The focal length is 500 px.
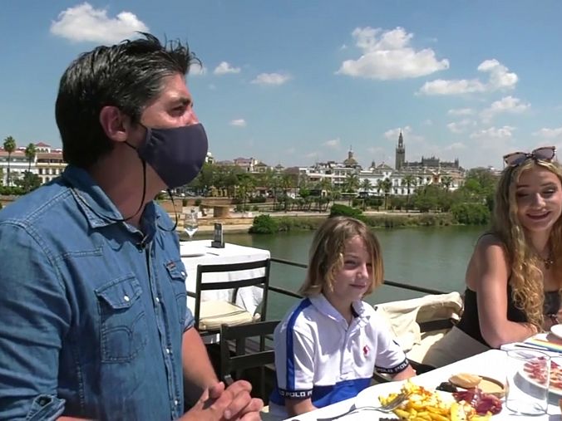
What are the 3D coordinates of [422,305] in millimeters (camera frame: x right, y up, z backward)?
(815, -552, -2950)

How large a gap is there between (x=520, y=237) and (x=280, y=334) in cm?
129

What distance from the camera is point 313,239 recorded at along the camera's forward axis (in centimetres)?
206

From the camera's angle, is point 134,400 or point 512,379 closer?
point 134,400

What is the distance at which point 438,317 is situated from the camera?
3110 mm

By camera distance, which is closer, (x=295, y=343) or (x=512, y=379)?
(x=512, y=379)

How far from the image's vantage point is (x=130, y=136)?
1107 mm

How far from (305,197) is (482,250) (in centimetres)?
6945

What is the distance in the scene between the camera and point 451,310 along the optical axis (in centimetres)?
311

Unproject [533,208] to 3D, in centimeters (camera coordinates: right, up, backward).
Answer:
(119, 1, -245)

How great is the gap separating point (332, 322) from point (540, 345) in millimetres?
861

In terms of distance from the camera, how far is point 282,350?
1.83m

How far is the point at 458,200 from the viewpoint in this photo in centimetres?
6193

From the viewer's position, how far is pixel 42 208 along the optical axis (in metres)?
0.95

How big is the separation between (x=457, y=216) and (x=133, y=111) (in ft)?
179

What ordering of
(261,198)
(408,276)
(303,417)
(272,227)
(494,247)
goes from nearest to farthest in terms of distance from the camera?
(303,417) < (494,247) < (408,276) < (272,227) < (261,198)

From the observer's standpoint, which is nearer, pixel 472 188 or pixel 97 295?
pixel 97 295

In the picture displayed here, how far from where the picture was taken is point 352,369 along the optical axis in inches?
75.0

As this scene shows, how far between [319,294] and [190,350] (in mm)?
623

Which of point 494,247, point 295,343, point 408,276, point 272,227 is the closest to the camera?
point 295,343

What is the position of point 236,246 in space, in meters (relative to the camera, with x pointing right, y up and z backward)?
(-0.46, -0.37, -5.15)

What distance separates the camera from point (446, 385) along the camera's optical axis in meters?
1.51

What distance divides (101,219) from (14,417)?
15.8 inches
